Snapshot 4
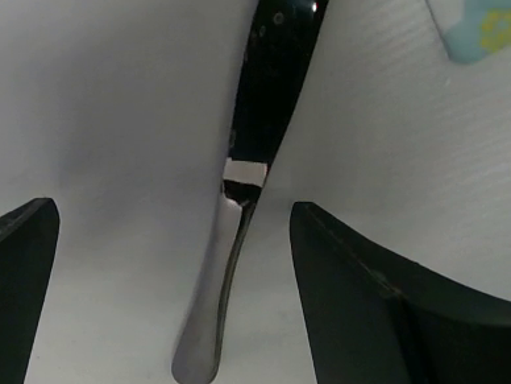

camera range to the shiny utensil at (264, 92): 12.8 cm
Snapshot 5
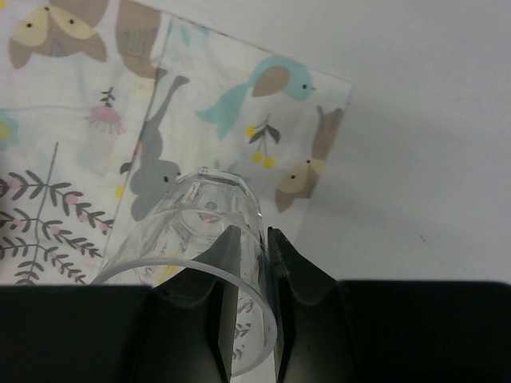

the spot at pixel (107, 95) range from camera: 19.9 cm
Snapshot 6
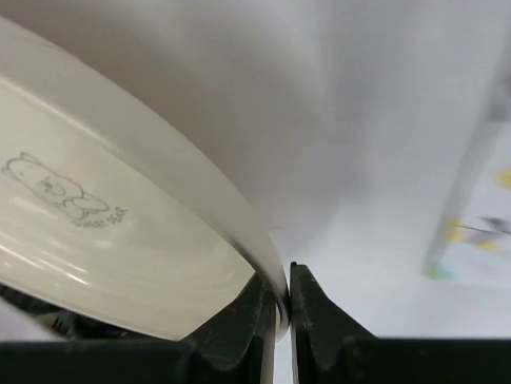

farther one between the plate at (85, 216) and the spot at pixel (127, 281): the spot at pixel (127, 281)
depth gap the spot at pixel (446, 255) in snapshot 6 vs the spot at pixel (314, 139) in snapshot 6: 4.5 cm
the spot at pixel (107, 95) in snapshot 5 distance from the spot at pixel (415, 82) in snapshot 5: 20.3 cm
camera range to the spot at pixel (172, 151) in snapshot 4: 14.3 cm
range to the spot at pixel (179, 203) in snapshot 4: 15.4 cm
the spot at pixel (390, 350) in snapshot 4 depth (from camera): 8.3 cm
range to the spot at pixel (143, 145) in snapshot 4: 14.2 cm
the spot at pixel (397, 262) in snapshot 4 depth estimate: 10.2 cm
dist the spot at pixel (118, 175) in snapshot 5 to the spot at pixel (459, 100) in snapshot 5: 24.0 cm
